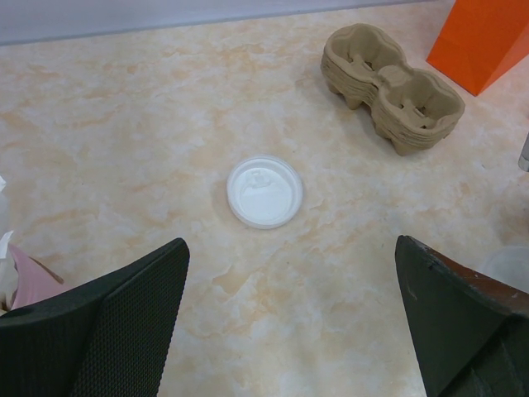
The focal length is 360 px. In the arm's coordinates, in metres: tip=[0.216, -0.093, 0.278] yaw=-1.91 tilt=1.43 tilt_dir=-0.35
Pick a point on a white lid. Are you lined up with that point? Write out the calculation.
White lid: pixel (264, 186)
Where the gripper would land if lowered vertically: (265, 350)
Error right in the picture ~ -0.010 m
Error up in the picture ~ 0.190 m
Picture right, in the arm's axes = (cos(yaw), sin(yaw)) = (cos(-1.91), sin(-1.91)) = (-0.333, -0.943)
Picture up, in the arm's axes = (-sin(yaw), cos(yaw)) = (0.943, -0.333)
Move = error right * picture right + error up * picture up = -0.010 * (-0.333, -0.943) + 0.190 * (0.943, -0.333) = (0.182, -0.054) m
Goal = tip + move = (0.216, -0.093) + (0.182, -0.054) = (0.398, -0.147) m
Distance to move = sqrt(0.182**2 + (-0.054)**2) = 0.190 m
Lined up (within 0.02 m)? 0.190 >= 0.02, so no
